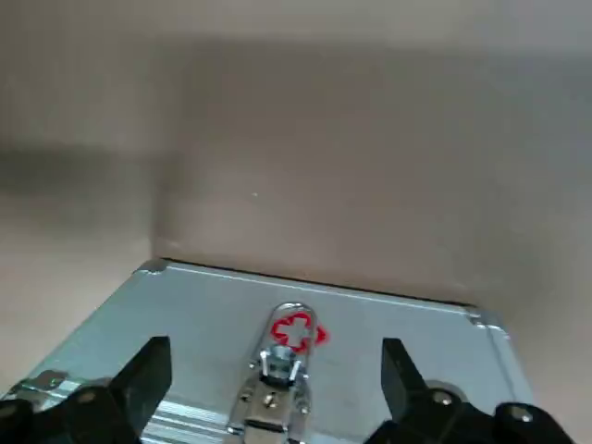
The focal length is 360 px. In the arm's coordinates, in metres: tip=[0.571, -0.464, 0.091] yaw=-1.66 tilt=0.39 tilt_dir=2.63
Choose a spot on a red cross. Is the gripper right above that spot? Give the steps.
Red cross: at (295, 333)
Where the gripper would land: (311, 237)
Offset right in the image ≈ 0.001 m
Offset up in the image ≈ -0.024 m
Image right, in the arm's axes = (cos(yaw), sin(yaw)) = (cos(-1.66), sin(-1.66)) = (-0.089, -0.996)
Image up, in the arm's axes = (-sin(yaw), cos(yaw)) = (0.996, -0.089)
Move = offset right × image right + offset up × image up = 0.001 × (-0.089, -0.996) + (-0.024) × (0.996, -0.089) = (-0.024, 0.001) m
Goal = tip + move = (0.571, -0.464) + (-0.024, 0.001) = (0.547, -0.463) m
Length of the move = √((-0.024)² + 0.001²) = 0.024 m
Lined up (within 0.02 m)? 0.024 ≥ 0.02, so no
